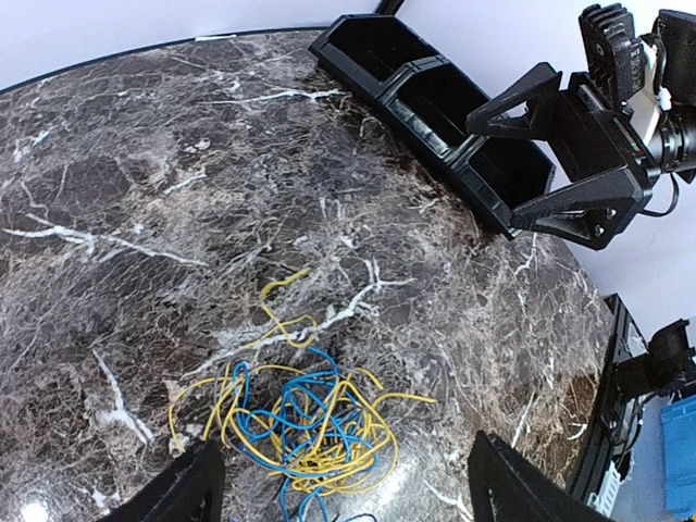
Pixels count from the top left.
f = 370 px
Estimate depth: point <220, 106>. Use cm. 35.5 centimeters.
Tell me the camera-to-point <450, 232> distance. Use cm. 42.1 centimeters.
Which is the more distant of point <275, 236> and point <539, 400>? Point <539, 400>.
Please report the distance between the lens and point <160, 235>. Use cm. 26.5 centimeters.
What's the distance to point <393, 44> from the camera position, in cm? 52.7 centimeters.
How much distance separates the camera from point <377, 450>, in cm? 26.1 centimeters.
